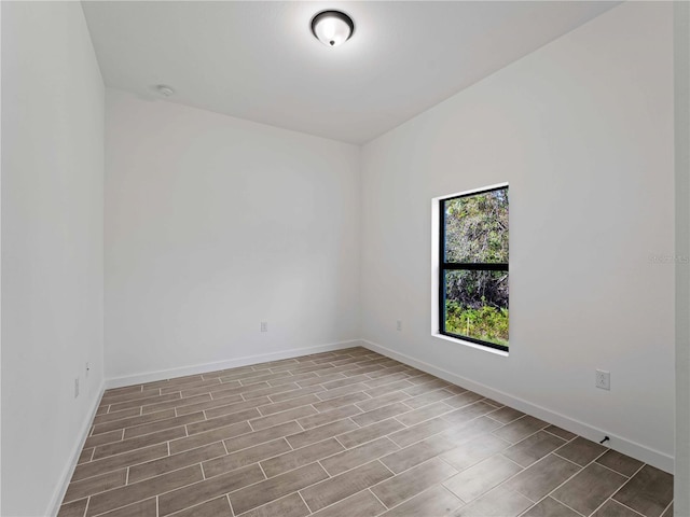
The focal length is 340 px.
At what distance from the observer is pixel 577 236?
2.29 m

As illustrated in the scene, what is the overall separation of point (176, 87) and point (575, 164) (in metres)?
3.33

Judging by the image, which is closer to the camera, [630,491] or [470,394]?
[630,491]

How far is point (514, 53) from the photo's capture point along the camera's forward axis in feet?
8.46

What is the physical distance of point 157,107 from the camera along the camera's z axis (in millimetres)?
3301

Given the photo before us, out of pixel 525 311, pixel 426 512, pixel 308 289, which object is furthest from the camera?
pixel 308 289

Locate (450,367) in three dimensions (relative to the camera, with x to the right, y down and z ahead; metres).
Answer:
(1.01, 1.05, 3.24)

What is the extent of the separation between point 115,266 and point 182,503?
2.28 metres

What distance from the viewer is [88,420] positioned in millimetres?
2348

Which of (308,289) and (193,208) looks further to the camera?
(308,289)

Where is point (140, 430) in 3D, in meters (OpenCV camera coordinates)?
(-1.41, 1.19, 2.33)

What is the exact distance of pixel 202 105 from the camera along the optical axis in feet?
11.2

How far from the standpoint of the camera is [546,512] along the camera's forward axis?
5.17ft

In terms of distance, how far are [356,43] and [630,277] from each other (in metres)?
2.39

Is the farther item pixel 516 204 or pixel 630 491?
pixel 516 204

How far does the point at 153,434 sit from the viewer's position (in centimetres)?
227

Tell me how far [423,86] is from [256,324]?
9.73 feet

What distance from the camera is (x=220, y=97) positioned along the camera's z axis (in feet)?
10.7

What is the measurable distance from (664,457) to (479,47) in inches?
112

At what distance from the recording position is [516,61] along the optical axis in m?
2.67

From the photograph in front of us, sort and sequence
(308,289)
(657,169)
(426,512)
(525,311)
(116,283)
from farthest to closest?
(308,289)
(116,283)
(525,311)
(657,169)
(426,512)

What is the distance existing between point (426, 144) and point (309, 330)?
2.53m

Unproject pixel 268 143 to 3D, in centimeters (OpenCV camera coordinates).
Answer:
(-88, -133, 392)
